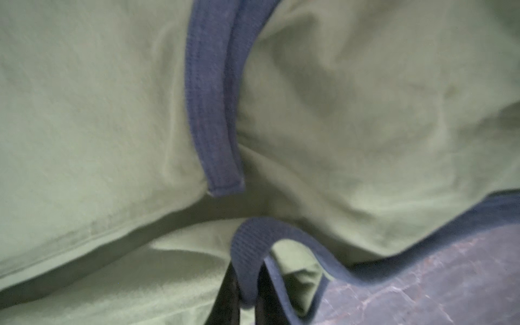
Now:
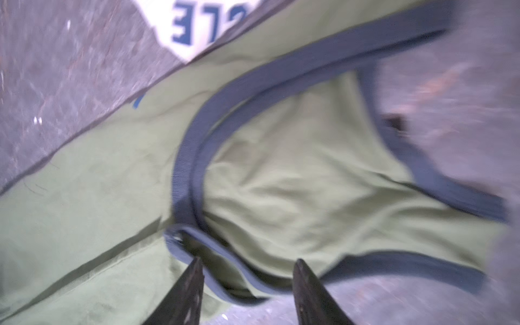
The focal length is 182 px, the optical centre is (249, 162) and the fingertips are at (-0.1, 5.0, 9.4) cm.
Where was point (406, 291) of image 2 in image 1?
[485, 253]
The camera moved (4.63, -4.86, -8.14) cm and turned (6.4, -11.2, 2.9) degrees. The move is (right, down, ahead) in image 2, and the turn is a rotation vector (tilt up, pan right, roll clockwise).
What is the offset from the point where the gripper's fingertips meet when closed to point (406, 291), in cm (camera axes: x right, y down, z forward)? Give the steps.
Match in image 1: (485, 253)
Lens distortion: small
With the camera's turn undone = (485, 253) rotated by (-6.4, 11.2, -2.9) degrees = (653, 304)
Parallax in x = 653 - 406 = 247 px
Pixels from centre = 653 - 249 = 404 px
Depth = (focal length * move right - pixels from centre * move ahead) / parallax = (182 * 4.63 - 404 * (-8.14)) / 247 = (842.66 - (-3288.56)) / 247 = 4131.22 / 247 = 16.7 cm
Right of the camera ≈ 14.5 cm
Down from the camera ≈ 11.1 cm
Offset = (right, down, depth) - fingertips = (14.5, 11.1, 16.7) - (-0.1, 5.0, 9.4) = (14.6, 6.1, 7.3) cm
Would the fingertips close on that exact spot? no
